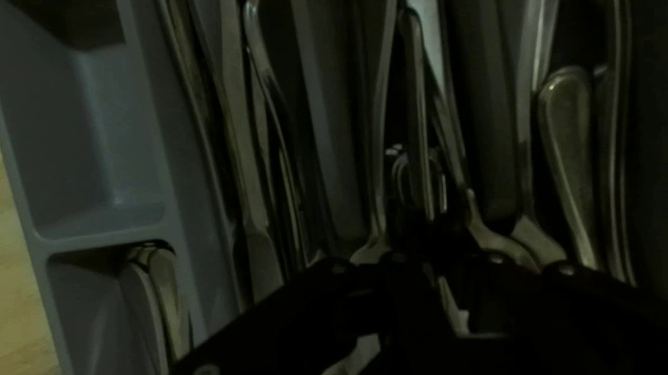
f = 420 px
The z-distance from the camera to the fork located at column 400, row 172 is 6.9 inches.
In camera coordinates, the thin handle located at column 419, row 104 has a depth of 6.5 inches.
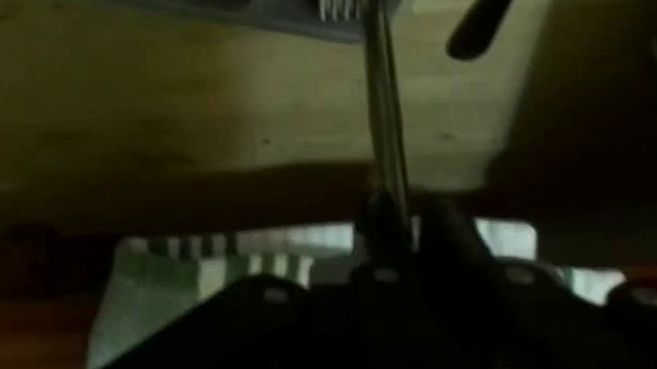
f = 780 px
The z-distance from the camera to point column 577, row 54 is 17.1 inches.
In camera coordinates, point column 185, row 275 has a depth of 13.5 inches.
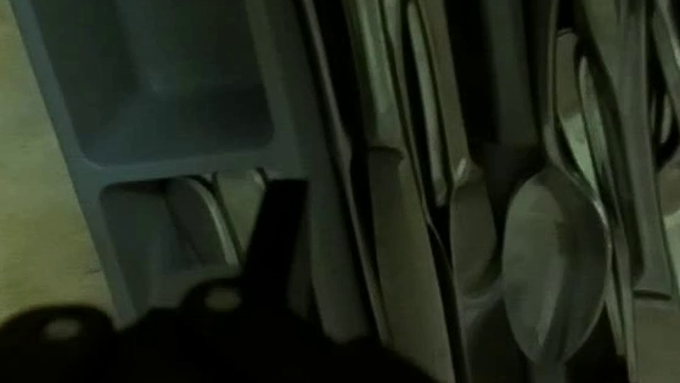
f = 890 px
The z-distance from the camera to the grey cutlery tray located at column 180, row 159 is 10.4 inches.
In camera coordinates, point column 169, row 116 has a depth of 11.4 inches.
